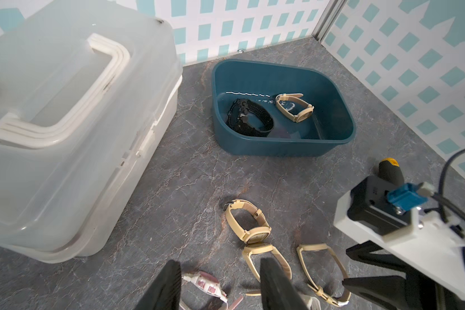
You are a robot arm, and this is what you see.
L/R of the chunky black watch seen at (244,107) w.r.t. gripper: Right
jaw alignment to the perforated strap seen at (304,114): Right 6.6 inches, up 0.1 inches
the perforated strap seen at (304,114) offset from fingertips along pointing direction: 12.0 inches
the slim beige watch seen at (255,235) from gripper fingertips: 6.4 inches
the chunky black watch seen at (244,107) along-axis distance ahead of gripper: 10.5 inches
L/R of the white handle seen at (11,129) w.r.t. gripper: Left
fingertips to the white handle seen at (11,129) along approach axis: 3.0 inches
